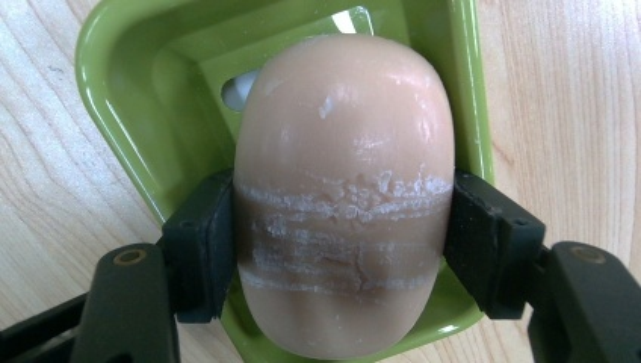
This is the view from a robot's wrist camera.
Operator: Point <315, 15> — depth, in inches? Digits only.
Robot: 3.9
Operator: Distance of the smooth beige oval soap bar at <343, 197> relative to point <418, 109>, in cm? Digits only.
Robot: 2.5
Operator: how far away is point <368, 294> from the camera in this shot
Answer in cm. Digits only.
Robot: 8.1
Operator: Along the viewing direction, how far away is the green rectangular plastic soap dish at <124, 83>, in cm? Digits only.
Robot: 8.0
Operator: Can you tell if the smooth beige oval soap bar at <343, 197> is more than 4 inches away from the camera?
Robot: No
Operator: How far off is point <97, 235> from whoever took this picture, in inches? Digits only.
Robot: 4.9
